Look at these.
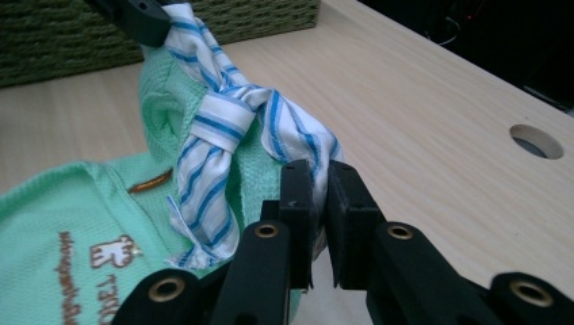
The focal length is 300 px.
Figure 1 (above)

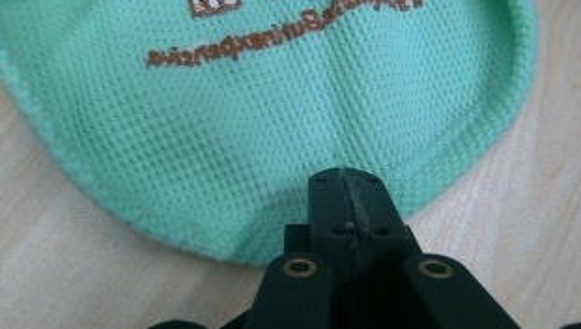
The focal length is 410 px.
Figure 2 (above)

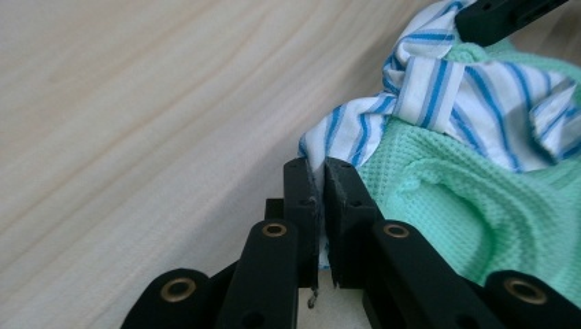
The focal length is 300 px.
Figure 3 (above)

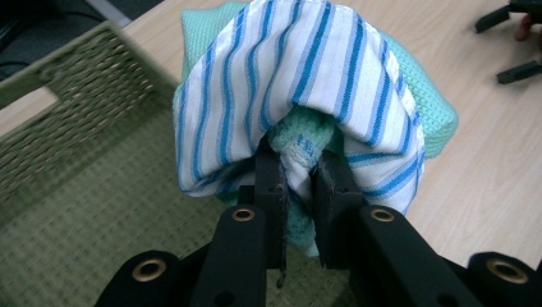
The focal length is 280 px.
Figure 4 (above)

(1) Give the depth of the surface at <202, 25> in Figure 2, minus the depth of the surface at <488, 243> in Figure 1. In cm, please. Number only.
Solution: -10.1
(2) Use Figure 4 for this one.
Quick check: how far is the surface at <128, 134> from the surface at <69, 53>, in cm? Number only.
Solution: 11.1
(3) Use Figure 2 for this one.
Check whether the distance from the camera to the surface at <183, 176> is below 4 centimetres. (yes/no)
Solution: No.
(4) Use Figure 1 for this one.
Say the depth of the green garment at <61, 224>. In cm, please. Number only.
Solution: 18.6
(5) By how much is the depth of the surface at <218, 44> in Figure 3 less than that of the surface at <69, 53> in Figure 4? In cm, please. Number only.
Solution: 9.5
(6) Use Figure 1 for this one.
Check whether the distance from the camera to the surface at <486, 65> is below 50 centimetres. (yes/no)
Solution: No.
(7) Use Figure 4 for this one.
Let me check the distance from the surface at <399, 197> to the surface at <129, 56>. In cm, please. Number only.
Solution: 31.1
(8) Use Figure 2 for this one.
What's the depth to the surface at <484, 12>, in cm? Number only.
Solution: 13.8
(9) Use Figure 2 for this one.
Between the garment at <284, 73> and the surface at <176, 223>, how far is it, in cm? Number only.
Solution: 4.6
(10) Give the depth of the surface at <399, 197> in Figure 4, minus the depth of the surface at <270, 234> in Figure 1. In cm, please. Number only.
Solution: 2.6
